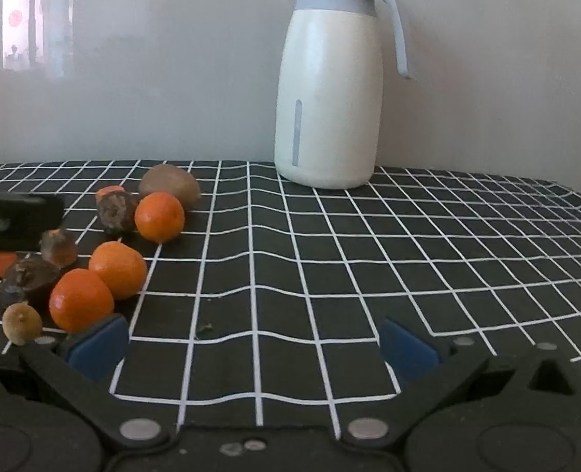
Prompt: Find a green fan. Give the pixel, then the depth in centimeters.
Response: I can't tell, because I don't see any green fan.

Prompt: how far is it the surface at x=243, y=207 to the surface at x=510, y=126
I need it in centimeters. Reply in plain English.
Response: About 48.9cm apart.

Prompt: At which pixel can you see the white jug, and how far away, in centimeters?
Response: x=329, y=83, 40.1cm

